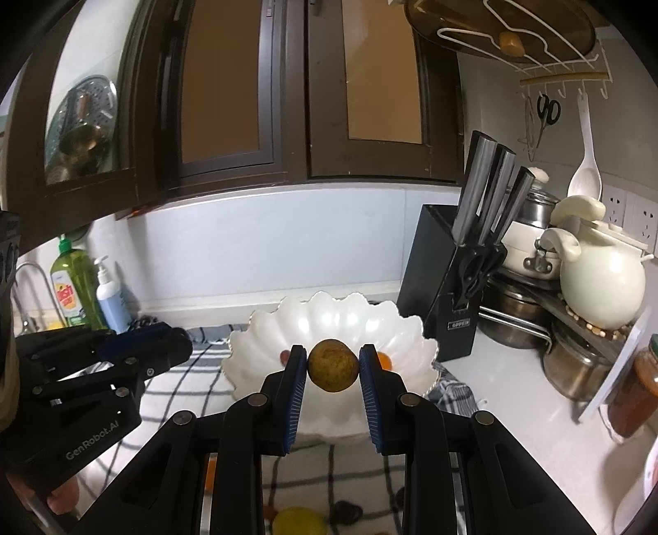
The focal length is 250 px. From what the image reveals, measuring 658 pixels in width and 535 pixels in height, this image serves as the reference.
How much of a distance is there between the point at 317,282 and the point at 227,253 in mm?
181

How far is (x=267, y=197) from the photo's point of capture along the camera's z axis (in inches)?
16.09

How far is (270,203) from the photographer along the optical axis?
1.357ft

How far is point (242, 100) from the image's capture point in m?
0.443

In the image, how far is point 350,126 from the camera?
437 millimetres

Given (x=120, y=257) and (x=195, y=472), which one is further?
(x=120, y=257)

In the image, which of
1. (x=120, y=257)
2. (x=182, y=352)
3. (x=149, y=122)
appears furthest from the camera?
(x=120, y=257)

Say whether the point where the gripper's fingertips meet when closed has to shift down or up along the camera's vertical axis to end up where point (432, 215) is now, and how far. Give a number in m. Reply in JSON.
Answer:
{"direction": "up", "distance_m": 0.130}

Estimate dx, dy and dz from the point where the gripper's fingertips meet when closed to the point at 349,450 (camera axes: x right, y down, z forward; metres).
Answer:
(0.018, 0.153, 0.113)

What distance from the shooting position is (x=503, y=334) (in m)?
0.379

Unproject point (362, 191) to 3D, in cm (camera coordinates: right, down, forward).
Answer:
(5.2, -16.2, 42.8)

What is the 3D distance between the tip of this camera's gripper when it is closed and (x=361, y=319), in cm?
29.8

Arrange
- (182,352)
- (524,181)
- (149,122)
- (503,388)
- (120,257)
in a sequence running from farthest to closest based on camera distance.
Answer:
(120,257), (149,122), (503,388), (524,181), (182,352)

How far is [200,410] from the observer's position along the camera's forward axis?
0.285 meters

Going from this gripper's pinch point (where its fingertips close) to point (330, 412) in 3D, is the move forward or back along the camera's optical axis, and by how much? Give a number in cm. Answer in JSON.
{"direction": "forward", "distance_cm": 15.8}

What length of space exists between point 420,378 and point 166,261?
0.484 m

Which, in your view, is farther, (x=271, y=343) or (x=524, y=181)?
(x=271, y=343)

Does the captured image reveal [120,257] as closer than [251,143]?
Yes

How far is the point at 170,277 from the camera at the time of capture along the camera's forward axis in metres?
0.436

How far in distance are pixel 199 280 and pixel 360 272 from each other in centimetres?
31.8

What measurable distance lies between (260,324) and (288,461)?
21.7 centimetres

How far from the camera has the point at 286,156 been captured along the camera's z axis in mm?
450

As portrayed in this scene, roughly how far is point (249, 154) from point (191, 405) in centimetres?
50.7

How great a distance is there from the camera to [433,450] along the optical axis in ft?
0.166

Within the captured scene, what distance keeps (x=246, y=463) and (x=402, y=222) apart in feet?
1.546

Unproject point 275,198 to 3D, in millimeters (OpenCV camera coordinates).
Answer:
(-99, -146, 411)

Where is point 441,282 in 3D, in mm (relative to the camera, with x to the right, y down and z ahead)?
(144, -1, 313)
